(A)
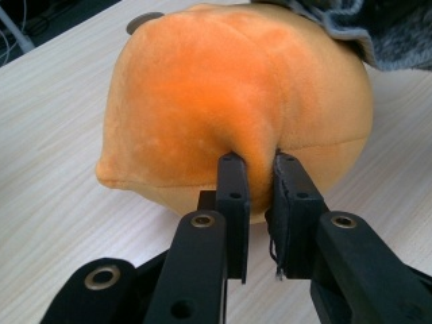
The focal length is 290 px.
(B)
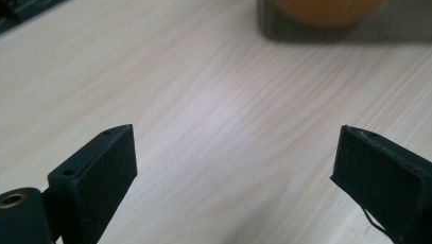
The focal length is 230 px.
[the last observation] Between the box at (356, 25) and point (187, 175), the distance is 0.224 metres.
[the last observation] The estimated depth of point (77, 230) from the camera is 0.063 metres.
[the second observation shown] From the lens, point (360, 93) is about 0.197 metres away.
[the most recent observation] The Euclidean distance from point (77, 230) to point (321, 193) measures 0.151 metres.
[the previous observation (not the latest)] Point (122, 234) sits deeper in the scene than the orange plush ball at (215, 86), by 0.101 metres.
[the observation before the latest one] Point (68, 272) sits 0.187 metres from the camera.
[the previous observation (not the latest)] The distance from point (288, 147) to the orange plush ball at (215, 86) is 0.033 metres.
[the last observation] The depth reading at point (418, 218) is 0.062 metres.
